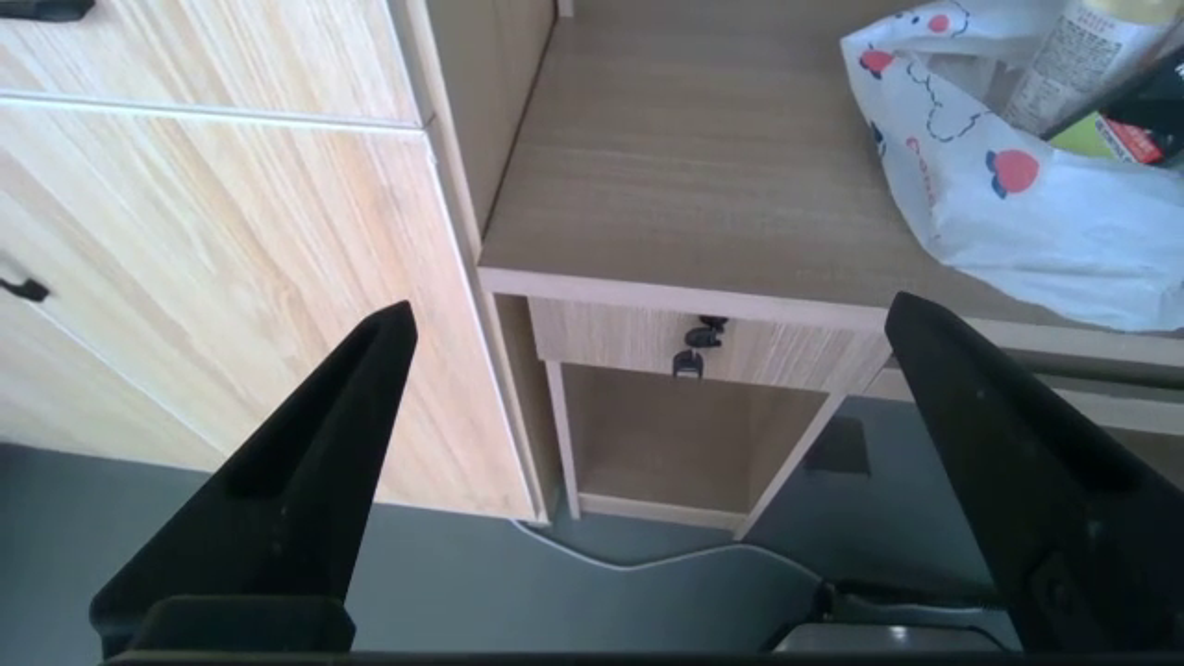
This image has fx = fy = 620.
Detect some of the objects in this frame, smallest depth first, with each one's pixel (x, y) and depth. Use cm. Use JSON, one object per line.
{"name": "white plastic bag", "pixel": [1083, 239], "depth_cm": 36.3}
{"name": "wooden cabinet", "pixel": [208, 197], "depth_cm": 41.9}
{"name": "wooden cabinet", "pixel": [709, 246], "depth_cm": 44.4}

